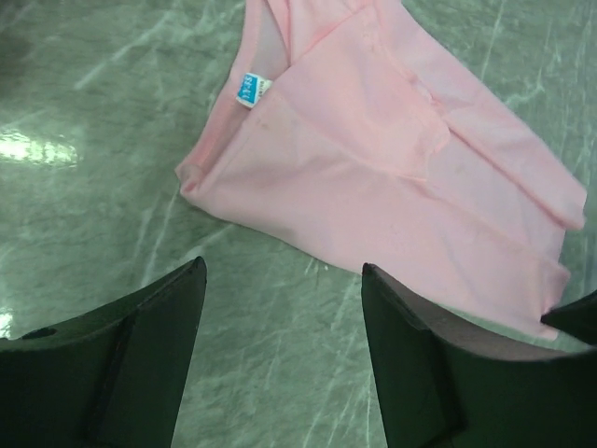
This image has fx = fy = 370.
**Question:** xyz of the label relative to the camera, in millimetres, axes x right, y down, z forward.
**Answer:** (-31, -104, 272)

